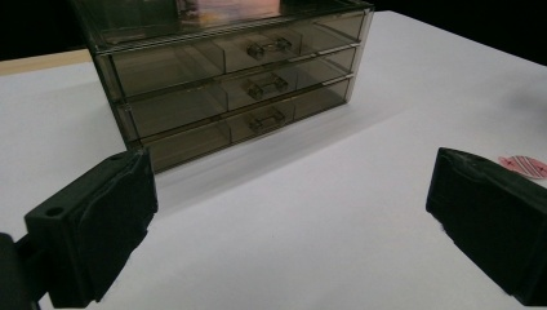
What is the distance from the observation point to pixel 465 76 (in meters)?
0.40

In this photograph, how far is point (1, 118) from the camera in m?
0.27

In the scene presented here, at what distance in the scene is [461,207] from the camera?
0.250 feet

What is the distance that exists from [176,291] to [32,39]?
1667 mm

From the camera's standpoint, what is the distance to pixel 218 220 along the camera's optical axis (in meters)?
0.20

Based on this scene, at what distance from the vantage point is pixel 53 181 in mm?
217

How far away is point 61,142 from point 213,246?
0.18 meters

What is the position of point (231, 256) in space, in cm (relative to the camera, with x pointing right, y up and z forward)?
(-2.7, -6.6, 18.2)

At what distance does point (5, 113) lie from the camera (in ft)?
0.91

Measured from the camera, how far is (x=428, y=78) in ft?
1.27

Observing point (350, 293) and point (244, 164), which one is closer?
point (350, 293)

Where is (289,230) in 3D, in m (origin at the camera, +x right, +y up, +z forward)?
(0.011, -0.053, 0.199)

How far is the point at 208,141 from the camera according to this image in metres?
0.24

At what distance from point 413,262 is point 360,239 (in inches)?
1.44

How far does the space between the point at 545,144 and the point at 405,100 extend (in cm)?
14.5

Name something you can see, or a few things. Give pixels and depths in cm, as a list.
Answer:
- drawer box [245,71]: 21.8 cm

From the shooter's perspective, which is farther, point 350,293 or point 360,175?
point 360,175

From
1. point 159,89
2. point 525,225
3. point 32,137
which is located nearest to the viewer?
point 525,225
